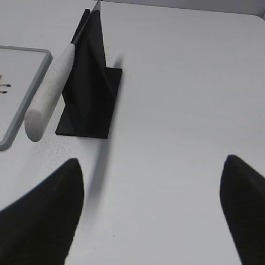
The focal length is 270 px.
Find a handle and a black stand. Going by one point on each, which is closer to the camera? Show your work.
Handle: at (50, 91), depth ≈ 26.9 cm
Black stand: at (91, 83), depth ≈ 40.3 cm
Comparison: 26.9 < 40.3
Closer to the camera: handle
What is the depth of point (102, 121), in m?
0.43
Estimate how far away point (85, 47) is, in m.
0.36
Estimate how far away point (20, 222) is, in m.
0.07
